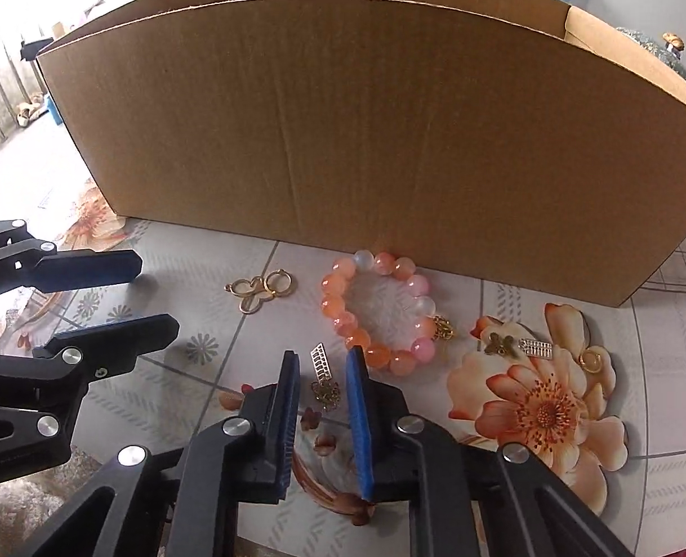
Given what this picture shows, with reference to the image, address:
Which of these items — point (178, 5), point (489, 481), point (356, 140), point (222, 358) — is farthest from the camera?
point (178, 5)

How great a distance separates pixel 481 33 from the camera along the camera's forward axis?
6.5 centimetres

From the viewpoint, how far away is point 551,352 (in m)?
0.133

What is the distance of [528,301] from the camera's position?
0.485ft

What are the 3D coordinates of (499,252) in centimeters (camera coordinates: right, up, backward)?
(6.6, 1.1, -13.6)

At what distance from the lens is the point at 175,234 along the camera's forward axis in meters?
0.170

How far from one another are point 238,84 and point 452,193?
81 mm

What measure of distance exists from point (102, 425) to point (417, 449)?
0.416 ft

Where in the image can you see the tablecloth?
(673, 412)

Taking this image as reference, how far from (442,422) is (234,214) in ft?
0.419

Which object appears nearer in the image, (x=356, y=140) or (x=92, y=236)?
(x=356, y=140)

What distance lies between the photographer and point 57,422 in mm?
67

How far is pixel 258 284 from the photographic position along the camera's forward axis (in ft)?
0.501

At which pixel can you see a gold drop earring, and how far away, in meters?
[323, 378], 0.129 meters

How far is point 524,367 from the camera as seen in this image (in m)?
0.130

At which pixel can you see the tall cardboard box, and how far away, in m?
(381,130), 0.100 m

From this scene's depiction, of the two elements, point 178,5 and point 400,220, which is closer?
point 400,220

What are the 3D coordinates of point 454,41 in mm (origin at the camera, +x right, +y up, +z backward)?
(30, 60, -70)

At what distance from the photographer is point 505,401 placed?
0.122 m

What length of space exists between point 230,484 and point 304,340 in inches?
3.13
